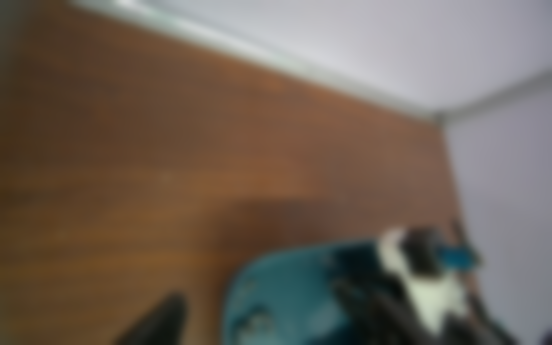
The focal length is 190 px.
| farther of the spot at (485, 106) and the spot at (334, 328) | spot at (485, 106) |
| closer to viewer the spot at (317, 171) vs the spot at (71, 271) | spot at (71, 271) |
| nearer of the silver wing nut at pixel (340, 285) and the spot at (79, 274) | spot at (79, 274) |
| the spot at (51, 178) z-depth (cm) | 17 |
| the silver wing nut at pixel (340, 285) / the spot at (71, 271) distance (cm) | 30 |
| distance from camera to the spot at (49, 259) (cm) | 16 |
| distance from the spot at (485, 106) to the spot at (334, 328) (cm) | 66 |
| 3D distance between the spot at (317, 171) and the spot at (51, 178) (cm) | 30 |
